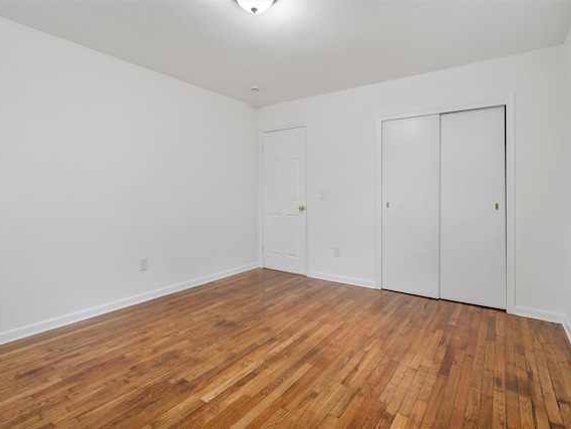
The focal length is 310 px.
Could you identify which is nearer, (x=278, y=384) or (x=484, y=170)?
(x=278, y=384)

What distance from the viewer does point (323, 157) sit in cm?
409

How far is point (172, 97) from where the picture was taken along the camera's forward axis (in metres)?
3.57

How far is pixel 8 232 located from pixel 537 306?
14.9 feet

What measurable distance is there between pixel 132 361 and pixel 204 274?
1.86 metres

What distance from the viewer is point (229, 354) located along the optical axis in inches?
87.1

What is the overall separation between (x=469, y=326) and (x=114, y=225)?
11.2 feet

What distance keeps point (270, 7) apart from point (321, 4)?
36 centimetres

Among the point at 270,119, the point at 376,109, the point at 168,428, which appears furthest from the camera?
the point at 270,119

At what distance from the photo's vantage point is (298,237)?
173 inches

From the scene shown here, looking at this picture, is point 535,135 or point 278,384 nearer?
point 278,384

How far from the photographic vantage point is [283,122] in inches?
175

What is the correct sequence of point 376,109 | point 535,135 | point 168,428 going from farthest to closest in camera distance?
1. point 376,109
2. point 535,135
3. point 168,428

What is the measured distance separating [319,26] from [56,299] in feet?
10.4

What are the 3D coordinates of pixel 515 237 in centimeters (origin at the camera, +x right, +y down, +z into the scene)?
(219, 22, 289)

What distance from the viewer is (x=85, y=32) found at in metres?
2.57

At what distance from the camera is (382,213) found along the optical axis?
12.0 ft

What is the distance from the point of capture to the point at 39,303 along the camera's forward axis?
260 centimetres

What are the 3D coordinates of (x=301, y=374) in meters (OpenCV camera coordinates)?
(0.10, 1.01, 1.95)

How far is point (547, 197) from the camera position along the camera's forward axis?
2.75m

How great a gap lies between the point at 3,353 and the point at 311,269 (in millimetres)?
3127

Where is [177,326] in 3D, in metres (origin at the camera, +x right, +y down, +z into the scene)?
(-0.94, 0.97, 2.70)

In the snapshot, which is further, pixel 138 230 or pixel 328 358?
pixel 138 230
